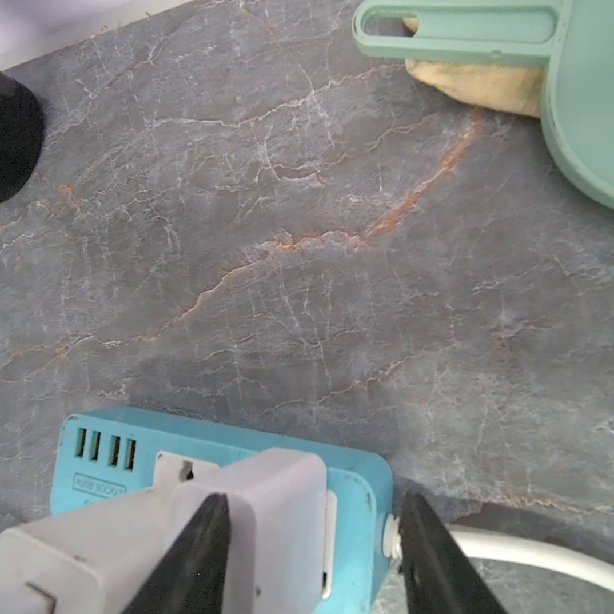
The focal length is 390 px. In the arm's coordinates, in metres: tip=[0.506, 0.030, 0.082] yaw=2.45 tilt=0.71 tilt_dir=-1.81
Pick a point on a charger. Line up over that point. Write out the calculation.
Charger: at (271, 483)
Spot straight below the gripper: (354, 478)
Gap right in the picture ≈ -0.011 m
Gap up in the picture ≈ 0.007 m
Picture right, in the arm's axes = (cos(yaw), sin(yaw)) = (cos(2.45), sin(2.45)) = (-0.770, 0.638)
Picture up, in the arm's axes = (-sin(yaw), cos(yaw)) = (-0.638, -0.770)
Move = gap right × picture right + gap up × picture up = -0.011 × (-0.770, 0.638) + 0.007 × (-0.638, -0.770) = (0.004, -0.012) m
New position = tip + move = (0.506, 0.030) + (0.004, -0.012) = (0.510, 0.018) m
Length of the move = √(0.004² + (-0.012)²) = 0.013 m
Lined up before moving (within 0.02 m)? 0.013 < 0.02, so yes
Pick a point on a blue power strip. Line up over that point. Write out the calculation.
Blue power strip: at (92, 471)
Spot straight below the gripper: (354, 478)
Gap right in the picture ≈ -0.126 m
Gap up in the picture ≈ -0.009 m
Picture right, in the arm's axes = (cos(yaw), sin(yaw)) = (cos(2.45), sin(2.45)) = (-0.770, 0.638)
Picture up, in the arm's axes = (-sin(yaw), cos(yaw)) = (-0.638, -0.770)
Move = gap right × picture right + gap up × picture up = -0.126 × (-0.770, 0.638) + (-0.009) × (-0.638, -0.770) = (0.103, -0.073) m
New position = tip + move = (0.506, 0.030) + (0.103, -0.073) = (0.609, -0.043) m
Length of the move = √(0.103² + (-0.073)²) = 0.126 m
Lined up before moving (within 0.02 m)? 0.126 ≥ 0.02, so no
